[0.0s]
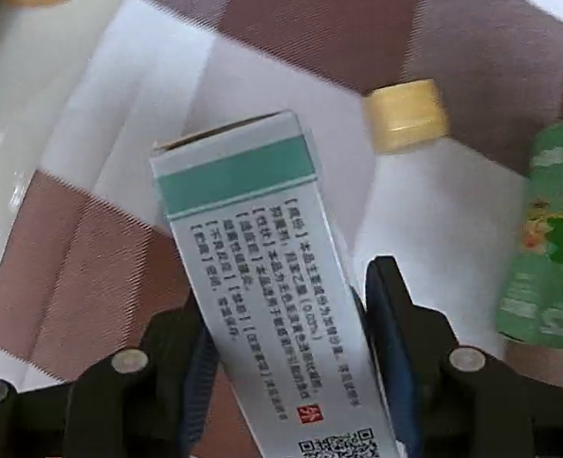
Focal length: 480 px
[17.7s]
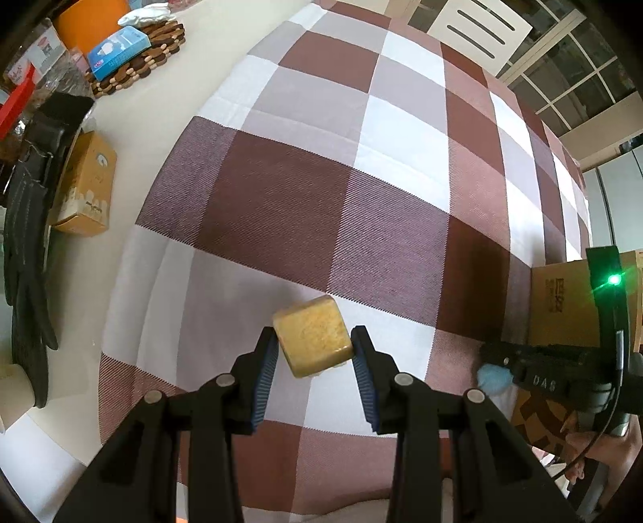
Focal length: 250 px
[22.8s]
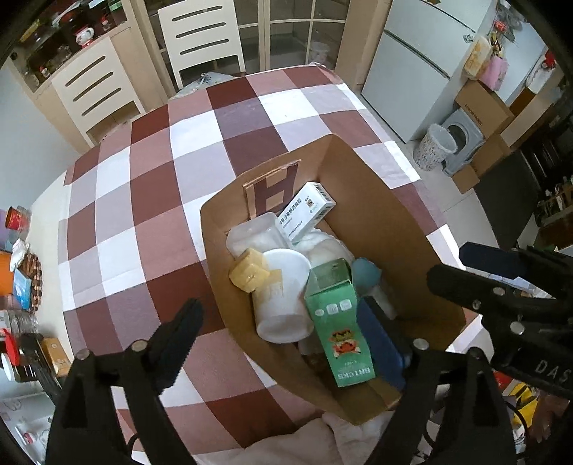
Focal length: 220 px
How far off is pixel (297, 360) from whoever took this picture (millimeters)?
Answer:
255mm
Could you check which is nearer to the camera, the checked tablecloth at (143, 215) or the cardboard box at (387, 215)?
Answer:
The cardboard box
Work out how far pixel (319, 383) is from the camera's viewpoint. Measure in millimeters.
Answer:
221mm
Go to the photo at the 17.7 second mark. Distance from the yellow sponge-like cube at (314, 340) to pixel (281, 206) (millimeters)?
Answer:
118mm
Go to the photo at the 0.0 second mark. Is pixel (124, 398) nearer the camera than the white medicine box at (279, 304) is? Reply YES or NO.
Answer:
YES
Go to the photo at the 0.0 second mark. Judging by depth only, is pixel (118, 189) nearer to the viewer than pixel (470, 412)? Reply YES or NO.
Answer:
NO
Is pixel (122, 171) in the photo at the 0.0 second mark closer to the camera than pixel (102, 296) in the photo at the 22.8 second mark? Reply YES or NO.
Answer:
YES
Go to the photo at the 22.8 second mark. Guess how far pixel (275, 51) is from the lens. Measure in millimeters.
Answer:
1518mm
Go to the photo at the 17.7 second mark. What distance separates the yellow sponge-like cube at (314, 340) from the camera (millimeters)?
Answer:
109mm
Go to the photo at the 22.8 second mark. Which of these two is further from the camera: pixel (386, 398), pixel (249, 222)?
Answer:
Pixel (249, 222)
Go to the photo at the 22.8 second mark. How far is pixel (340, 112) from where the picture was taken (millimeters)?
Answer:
428mm
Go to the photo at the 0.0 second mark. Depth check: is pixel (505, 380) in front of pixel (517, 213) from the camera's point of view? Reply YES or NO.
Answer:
YES
